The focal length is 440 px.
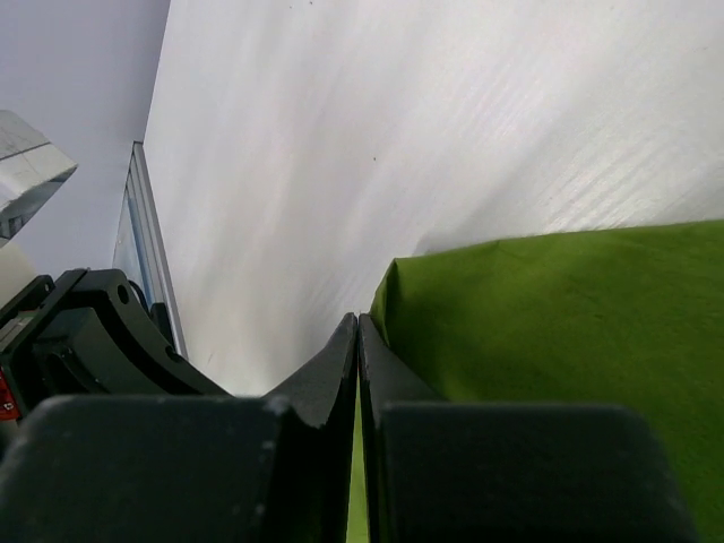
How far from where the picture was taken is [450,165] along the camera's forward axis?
0.135 m

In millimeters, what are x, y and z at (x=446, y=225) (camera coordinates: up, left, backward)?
(14, -26, -137)

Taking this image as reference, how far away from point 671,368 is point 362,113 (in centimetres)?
13.0

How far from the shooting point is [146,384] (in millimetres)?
159

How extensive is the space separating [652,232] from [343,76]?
0.433ft

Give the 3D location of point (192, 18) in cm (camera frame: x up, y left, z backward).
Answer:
(19.4, 13.1, -33.7)

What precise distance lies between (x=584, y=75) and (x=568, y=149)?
17 mm

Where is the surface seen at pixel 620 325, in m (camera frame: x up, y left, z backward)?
(-0.012, -0.056, -0.095)

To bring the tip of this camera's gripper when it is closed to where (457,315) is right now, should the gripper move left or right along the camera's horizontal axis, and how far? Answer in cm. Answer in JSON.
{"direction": "right", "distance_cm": 3.0}

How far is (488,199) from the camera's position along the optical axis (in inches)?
4.89

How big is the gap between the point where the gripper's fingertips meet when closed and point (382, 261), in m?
0.027

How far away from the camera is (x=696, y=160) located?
0.278ft

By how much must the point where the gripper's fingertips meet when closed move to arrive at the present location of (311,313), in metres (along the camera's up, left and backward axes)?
(-0.002, 0.021, -0.056)

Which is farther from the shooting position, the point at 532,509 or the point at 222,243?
the point at 222,243

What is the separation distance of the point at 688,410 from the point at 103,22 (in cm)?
52.4

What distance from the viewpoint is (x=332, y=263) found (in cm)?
19.0

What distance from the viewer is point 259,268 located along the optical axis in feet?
0.822

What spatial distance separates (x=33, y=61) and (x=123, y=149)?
0.128 metres

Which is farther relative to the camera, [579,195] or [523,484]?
[579,195]

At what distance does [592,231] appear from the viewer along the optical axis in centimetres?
10.1

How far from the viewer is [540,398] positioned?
0.110m

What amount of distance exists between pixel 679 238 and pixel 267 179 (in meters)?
0.195

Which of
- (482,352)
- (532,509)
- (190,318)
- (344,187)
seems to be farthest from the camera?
(190,318)

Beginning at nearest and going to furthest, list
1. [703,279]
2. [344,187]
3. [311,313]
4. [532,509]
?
[532,509] → [703,279] → [344,187] → [311,313]

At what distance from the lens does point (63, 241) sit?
0.612 meters

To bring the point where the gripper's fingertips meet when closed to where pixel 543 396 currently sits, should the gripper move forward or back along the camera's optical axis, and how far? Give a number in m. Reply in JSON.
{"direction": "back", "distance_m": 0.040}

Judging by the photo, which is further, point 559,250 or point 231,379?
point 231,379
